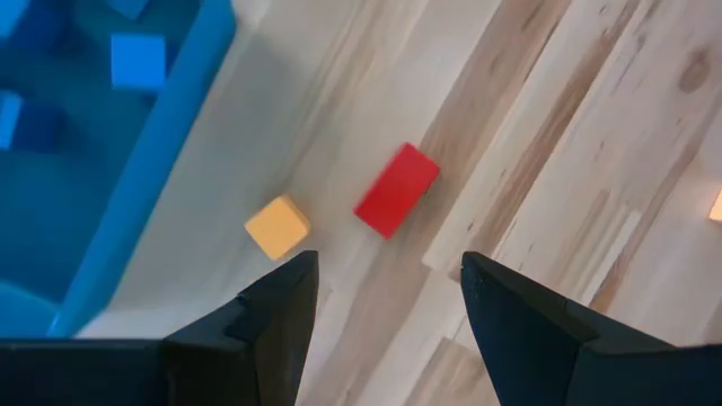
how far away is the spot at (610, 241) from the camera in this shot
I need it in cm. The spot at (610, 241) sits about 27.3 centimeters away.
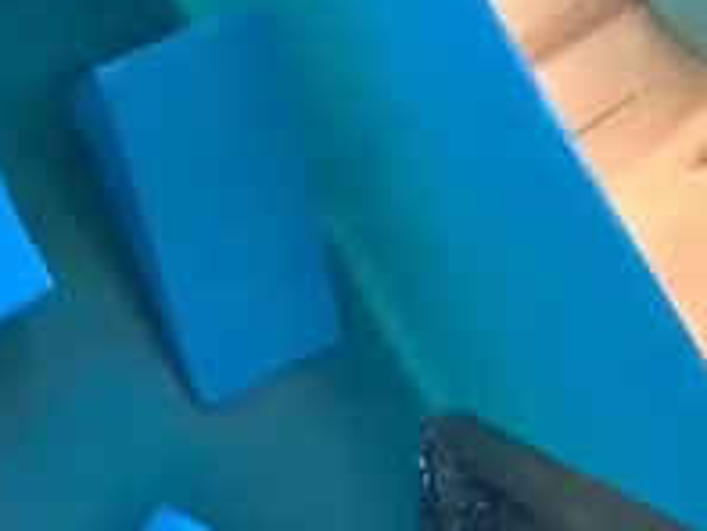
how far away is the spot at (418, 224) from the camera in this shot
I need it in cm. The spot at (418, 224) sits about 19.8 centimeters away.
